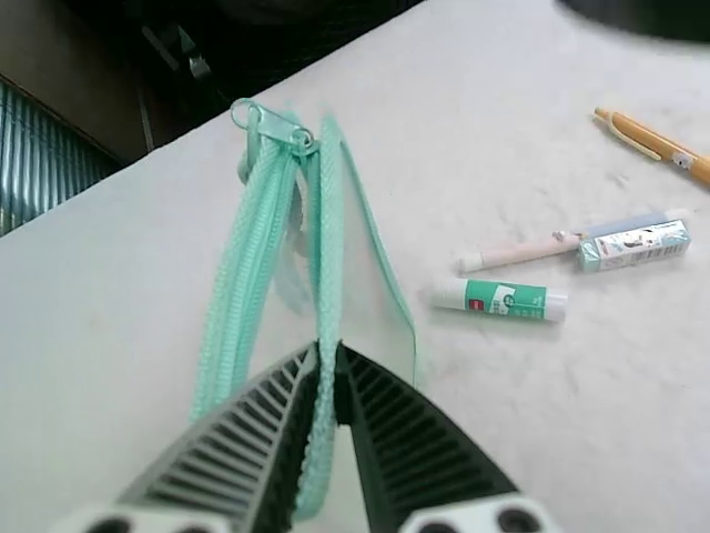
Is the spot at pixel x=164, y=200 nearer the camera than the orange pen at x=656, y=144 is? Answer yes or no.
no
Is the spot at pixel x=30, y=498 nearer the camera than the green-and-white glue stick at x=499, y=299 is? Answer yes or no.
no
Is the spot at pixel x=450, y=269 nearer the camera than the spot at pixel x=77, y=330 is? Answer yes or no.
yes
